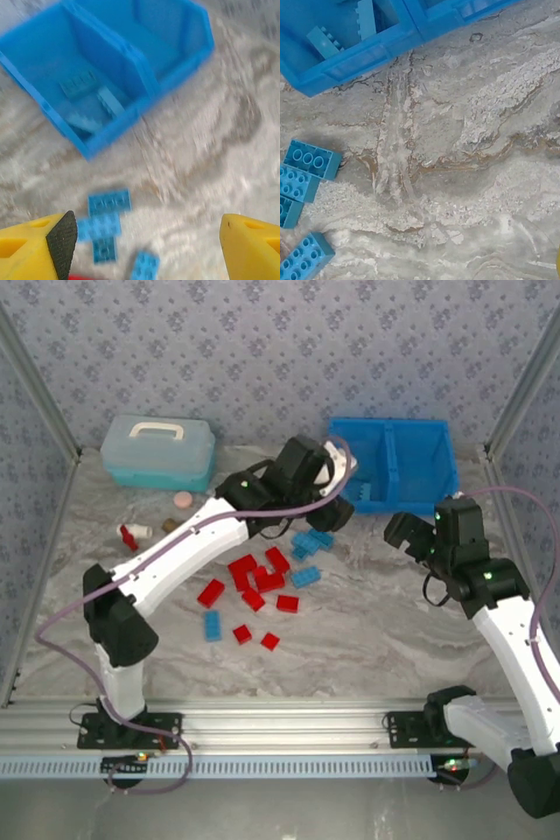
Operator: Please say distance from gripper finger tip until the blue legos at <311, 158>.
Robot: approximately 12.1 in
